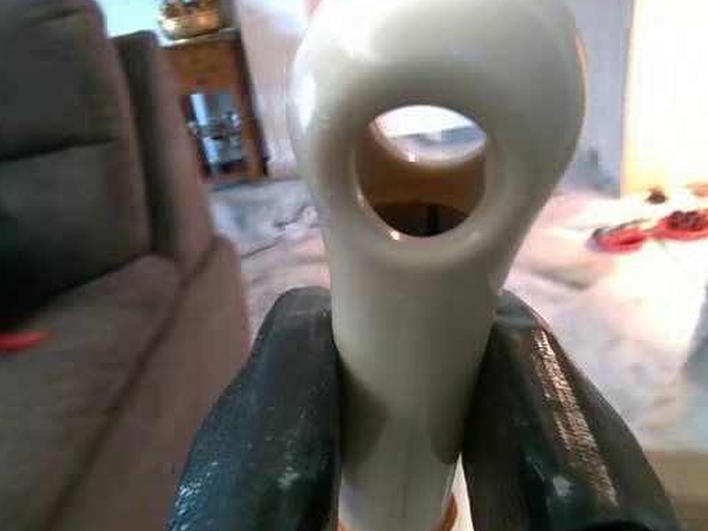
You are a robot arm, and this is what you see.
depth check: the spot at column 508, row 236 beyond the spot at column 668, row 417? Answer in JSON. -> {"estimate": false}
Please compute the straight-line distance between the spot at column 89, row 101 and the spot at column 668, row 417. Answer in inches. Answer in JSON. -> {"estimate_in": 45.1}
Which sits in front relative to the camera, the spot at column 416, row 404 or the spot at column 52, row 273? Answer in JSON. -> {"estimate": "spot at column 416, row 404"}
